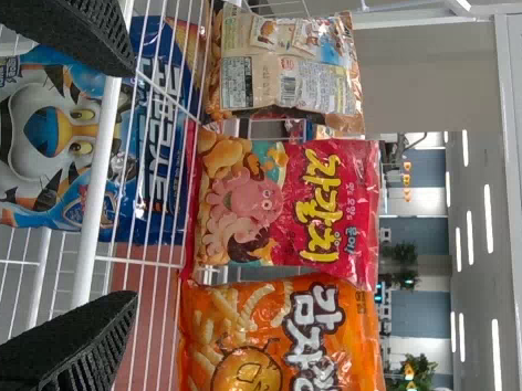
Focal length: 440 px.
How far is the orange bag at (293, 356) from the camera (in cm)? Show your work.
Physical size ≈ 21.0 cm
Edges: (181, 363), (379, 352)
Apparent size = √((379 − 181)² + (363 − 352)²) = 198 px
Depth = focal length × physical size ÷ apparent size = 440 × 21.0 ÷ 198 = 46.7 cm
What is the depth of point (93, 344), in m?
0.126
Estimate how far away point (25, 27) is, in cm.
12.3
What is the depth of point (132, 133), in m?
0.487
